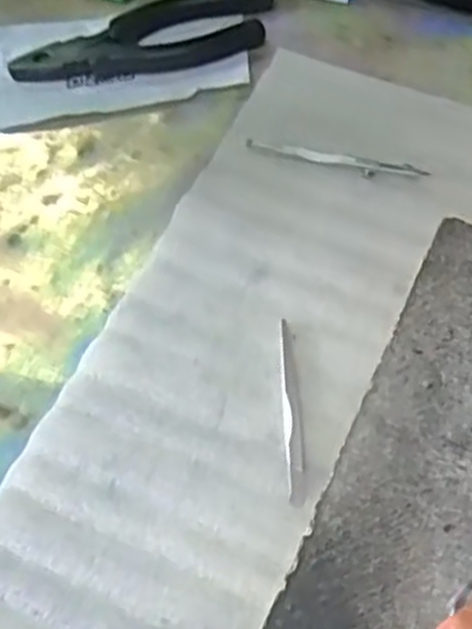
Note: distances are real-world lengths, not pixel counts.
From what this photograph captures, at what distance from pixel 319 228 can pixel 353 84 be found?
10.4 centimetres

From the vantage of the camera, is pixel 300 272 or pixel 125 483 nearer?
pixel 125 483

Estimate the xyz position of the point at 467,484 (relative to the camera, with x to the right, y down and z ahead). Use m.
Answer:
(0.094, 0.069, 0.302)

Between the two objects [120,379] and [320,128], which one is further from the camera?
[320,128]

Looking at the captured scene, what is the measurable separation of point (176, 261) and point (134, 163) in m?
0.082

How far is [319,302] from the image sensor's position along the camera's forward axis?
425 millimetres

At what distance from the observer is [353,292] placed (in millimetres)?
424

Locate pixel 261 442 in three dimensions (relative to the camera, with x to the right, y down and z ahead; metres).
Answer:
(0.013, 0.064, 0.385)

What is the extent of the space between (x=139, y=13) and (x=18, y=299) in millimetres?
211

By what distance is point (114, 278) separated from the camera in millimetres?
456

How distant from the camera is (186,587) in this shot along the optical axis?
354mm

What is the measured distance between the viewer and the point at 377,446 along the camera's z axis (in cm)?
31.7

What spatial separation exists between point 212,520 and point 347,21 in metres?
0.333

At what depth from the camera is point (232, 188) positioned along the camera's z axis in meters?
0.473

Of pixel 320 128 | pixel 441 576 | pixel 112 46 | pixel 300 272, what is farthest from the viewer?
pixel 112 46

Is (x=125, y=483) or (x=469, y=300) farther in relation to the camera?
(x=125, y=483)

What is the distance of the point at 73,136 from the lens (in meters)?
0.516

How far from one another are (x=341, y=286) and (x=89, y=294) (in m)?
0.140

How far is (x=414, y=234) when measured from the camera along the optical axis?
1.431 feet

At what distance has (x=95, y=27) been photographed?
555 mm

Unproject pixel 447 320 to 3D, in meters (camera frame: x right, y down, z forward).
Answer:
(0.094, 0.003, 0.342)

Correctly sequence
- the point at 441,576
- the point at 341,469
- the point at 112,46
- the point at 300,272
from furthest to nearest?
the point at 112,46, the point at 300,272, the point at 341,469, the point at 441,576

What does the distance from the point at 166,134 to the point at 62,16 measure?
13.7 centimetres
